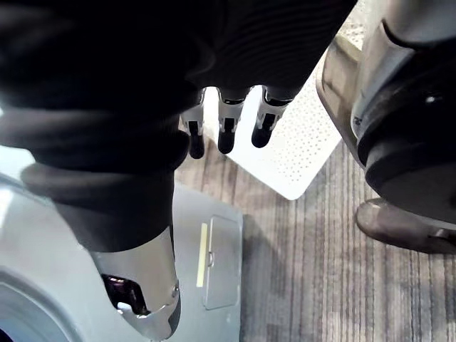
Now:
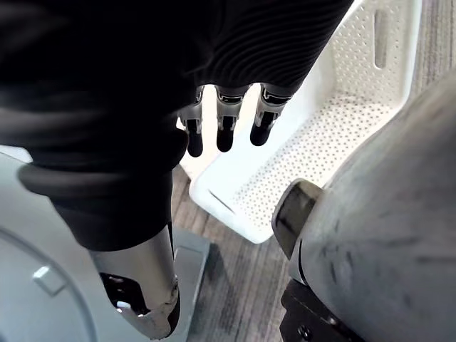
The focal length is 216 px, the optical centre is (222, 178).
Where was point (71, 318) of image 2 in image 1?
hidden
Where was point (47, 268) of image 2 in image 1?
hidden
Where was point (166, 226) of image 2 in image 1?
on the gripper
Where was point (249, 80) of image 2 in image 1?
on the gripper
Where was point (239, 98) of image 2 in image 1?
on the gripper
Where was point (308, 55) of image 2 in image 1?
on the gripper
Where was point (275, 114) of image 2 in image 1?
on the gripper
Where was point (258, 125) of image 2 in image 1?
on the gripper
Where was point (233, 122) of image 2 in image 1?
on the gripper
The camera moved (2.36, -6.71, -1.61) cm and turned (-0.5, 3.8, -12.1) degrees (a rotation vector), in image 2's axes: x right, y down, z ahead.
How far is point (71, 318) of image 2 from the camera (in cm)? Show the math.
In image 1: hidden, so can't triangulate
Estimated depth: about 26.9 cm
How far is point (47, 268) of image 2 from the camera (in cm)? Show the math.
In image 1: hidden, so can't triangulate
Estimated depth: about 24.5 cm
